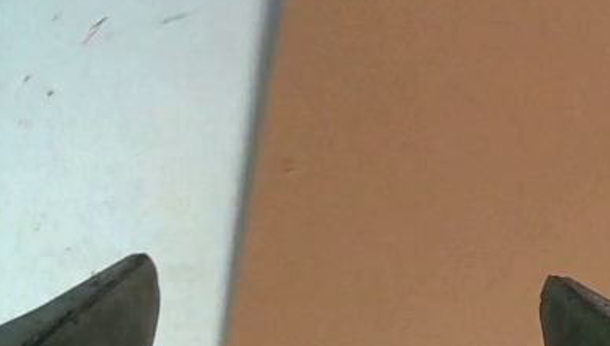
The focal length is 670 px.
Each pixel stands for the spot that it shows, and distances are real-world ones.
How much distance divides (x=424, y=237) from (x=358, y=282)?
0.034 metres

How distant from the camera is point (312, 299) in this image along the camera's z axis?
0.907ft

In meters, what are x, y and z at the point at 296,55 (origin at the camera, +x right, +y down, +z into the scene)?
(-0.003, -0.046, 0.271)

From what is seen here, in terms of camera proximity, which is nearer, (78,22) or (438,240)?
(78,22)

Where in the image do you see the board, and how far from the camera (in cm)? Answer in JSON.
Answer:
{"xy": [596, 113], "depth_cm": 28.8}

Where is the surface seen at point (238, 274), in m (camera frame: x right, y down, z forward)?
(-0.026, 0.041, 0.272)

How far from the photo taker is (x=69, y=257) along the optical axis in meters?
0.221

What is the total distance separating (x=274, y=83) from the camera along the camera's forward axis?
0.887 ft

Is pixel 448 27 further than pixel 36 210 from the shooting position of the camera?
Yes

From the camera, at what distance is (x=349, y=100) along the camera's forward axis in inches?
10.81

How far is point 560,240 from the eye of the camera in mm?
289

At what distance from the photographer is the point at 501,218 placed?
28.5 cm

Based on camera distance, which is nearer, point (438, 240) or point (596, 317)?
point (596, 317)

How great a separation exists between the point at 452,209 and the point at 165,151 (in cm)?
12.1

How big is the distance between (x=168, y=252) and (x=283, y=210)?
0.050 meters

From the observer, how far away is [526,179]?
28.6 centimetres

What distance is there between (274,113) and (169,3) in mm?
58

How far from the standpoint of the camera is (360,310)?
0.919ft
